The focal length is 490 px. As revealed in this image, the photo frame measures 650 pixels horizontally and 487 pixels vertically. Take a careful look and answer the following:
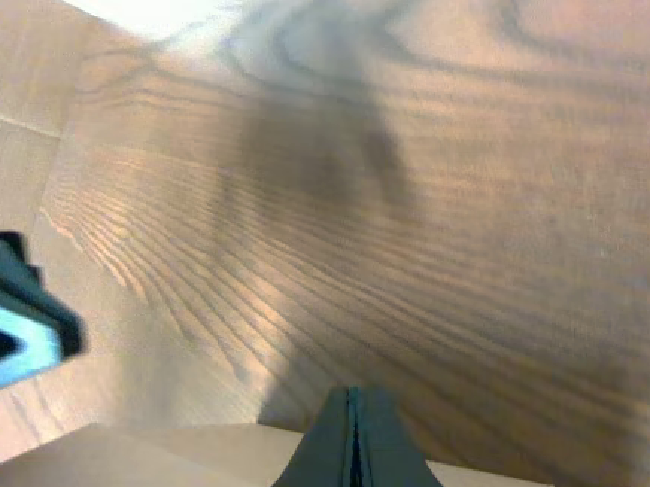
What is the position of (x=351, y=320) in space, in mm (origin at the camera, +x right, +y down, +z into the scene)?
(15, 43, 270)

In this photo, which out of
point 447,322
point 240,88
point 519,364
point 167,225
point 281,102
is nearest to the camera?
point 519,364

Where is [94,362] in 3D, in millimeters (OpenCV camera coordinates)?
(-245, 128, 532)

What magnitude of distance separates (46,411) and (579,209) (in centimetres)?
65.1

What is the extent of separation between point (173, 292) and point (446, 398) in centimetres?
28.3

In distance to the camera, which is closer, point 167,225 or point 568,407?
point 568,407

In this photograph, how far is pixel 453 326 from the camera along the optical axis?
0.221m

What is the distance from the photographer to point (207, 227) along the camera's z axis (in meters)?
0.407

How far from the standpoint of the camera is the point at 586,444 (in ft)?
0.561

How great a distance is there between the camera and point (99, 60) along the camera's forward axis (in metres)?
0.760

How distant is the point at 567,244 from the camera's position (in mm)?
190

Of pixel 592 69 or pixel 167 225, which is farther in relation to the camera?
pixel 167 225

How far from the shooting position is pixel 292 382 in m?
0.295

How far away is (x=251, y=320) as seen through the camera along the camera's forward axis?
337 millimetres

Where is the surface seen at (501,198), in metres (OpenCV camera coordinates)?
(0.081, -0.020, 0.215)

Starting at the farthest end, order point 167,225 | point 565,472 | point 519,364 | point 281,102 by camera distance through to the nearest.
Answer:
point 167,225 → point 281,102 → point 519,364 → point 565,472

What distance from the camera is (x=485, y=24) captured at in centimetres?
24.1

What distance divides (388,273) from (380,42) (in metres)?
0.145

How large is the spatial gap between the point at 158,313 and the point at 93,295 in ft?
0.574

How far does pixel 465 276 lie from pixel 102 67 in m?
0.706

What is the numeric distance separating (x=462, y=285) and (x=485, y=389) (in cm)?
4.7

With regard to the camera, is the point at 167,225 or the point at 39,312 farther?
the point at 167,225

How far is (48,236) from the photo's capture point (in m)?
0.771
